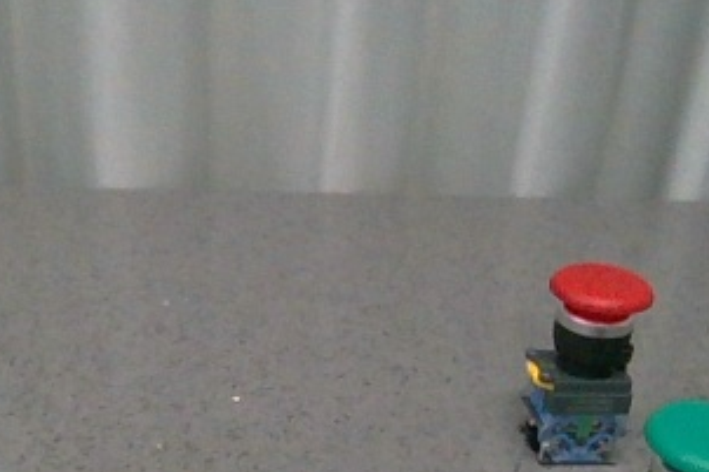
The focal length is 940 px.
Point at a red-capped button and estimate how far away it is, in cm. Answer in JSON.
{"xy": [597, 292], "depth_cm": 35.0}
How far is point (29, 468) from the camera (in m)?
0.378
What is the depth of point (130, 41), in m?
0.636
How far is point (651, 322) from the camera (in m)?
0.496
